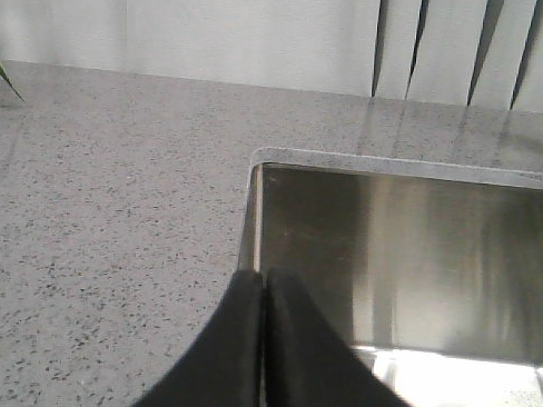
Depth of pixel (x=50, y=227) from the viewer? 33.7 centimetres.
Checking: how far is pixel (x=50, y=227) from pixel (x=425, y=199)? 29.5 centimetres.
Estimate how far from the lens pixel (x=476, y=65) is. 60.9 centimetres.
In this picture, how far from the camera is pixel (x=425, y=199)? 46.6 centimetres.
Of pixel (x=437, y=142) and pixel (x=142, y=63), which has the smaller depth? Pixel (x=437, y=142).
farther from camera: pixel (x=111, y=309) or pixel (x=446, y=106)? Pixel (x=446, y=106).
